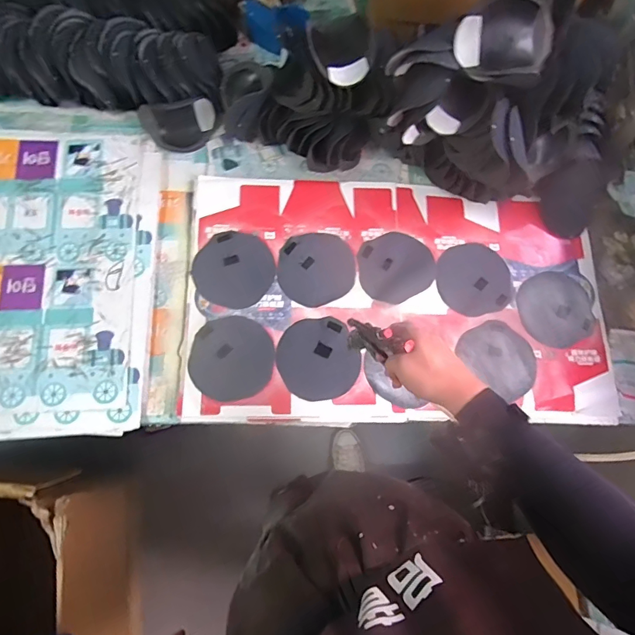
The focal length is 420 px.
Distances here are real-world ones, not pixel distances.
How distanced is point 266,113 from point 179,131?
0.613 ft

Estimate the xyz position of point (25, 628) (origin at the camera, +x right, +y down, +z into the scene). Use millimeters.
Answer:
(-738, 785, 1067)

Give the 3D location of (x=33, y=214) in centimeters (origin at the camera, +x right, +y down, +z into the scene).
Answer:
(-54.5, -19.7, 81.0)

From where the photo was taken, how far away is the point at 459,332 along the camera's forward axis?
31.35 inches

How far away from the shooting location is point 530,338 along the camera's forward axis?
2.662ft

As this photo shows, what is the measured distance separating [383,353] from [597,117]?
0.640 meters

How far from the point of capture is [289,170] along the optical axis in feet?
2.884

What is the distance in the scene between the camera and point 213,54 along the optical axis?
2.844 feet

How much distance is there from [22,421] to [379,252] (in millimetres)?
693

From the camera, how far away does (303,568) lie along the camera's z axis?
43.6 cm

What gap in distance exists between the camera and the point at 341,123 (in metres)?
0.780

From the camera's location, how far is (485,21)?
2.114 feet

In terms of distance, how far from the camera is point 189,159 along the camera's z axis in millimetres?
876

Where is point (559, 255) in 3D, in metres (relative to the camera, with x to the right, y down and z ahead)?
(0.498, -0.127, 0.871)

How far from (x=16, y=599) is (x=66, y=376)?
2.561ft

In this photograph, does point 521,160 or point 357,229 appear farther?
point 357,229

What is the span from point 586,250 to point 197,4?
0.957 metres

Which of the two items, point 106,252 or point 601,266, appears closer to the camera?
point 106,252

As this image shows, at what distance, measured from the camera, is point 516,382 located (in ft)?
2.572

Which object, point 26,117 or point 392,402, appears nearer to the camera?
point 392,402

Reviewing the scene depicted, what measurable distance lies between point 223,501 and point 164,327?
1.156 metres
